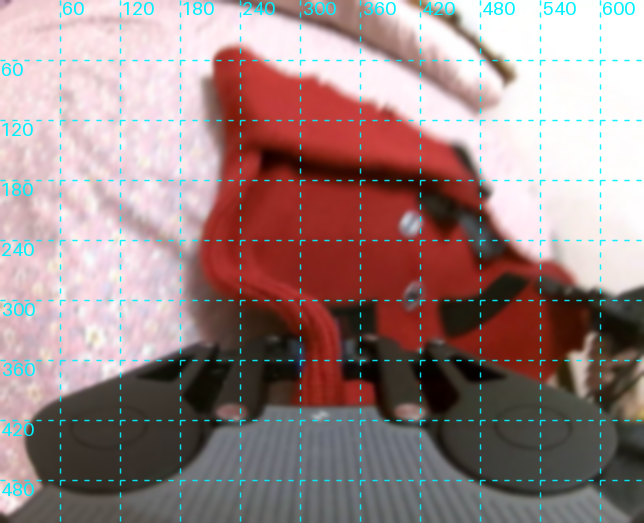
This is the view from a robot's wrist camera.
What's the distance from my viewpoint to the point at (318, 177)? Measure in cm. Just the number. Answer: 27
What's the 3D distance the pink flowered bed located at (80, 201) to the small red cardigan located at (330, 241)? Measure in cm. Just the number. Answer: 19
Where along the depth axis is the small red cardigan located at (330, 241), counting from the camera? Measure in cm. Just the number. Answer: 25
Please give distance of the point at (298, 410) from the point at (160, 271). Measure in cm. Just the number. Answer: 14
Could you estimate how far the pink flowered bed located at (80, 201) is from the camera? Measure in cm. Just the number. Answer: 15
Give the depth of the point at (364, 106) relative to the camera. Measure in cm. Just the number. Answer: 41
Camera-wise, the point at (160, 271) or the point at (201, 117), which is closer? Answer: point at (160, 271)
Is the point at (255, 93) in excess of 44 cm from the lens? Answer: nope
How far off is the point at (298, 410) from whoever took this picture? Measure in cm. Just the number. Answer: 6
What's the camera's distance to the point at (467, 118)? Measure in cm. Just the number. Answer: 82
